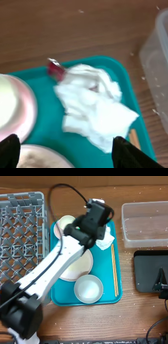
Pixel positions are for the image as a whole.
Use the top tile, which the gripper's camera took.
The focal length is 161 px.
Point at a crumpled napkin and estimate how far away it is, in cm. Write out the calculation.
Pixel: (93, 108)
Edges: (56, 84), (129, 127)
Size in the image = √((129 - 56)² + (127 - 84)²) = 85 px
True size ≈ 13.6 cm
Distance = focal length × true size / size in the image = 161 × 13.6 / 85 = 25.8 cm
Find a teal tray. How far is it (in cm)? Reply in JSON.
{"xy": [47, 105], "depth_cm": 28.6}
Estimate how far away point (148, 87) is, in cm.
29.1
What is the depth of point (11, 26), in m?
0.34
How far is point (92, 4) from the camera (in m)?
0.35
